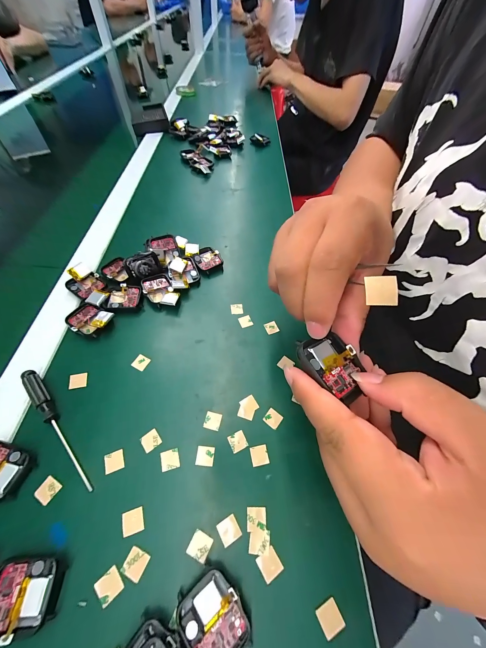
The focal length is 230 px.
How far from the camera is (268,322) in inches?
11.62

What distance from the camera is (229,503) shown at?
0.636 ft

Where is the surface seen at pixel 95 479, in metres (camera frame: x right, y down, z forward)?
(-0.124, 0.131, 0.198)

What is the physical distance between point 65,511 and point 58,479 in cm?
2.6

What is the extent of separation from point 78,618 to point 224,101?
1411 mm

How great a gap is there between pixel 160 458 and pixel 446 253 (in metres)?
0.28

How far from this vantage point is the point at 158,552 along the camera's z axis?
0.576 feet

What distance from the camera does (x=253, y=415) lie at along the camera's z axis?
23.2cm

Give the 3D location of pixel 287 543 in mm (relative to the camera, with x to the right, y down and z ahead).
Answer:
(35, 171, 183)

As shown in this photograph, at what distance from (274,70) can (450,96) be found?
894mm

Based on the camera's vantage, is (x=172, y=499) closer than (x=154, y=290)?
Yes

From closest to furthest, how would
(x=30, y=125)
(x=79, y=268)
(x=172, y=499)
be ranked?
(x=172, y=499) < (x=79, y=268) < (x=30, y=125)

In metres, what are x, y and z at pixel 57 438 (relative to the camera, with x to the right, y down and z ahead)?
(-0.168, 0.104, 0.213)

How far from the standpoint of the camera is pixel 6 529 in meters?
0.17

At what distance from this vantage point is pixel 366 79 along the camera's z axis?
2.182ft

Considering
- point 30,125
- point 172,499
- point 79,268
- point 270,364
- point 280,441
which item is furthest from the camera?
point 30,125

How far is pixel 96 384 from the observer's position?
0.24 metres

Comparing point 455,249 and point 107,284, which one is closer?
point 455,249

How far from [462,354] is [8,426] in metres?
0.37

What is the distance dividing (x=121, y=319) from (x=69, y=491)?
0.561 feet

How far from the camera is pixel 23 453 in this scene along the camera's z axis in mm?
200

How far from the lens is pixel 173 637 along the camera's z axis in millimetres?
149

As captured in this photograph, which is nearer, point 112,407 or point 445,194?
point 445,194
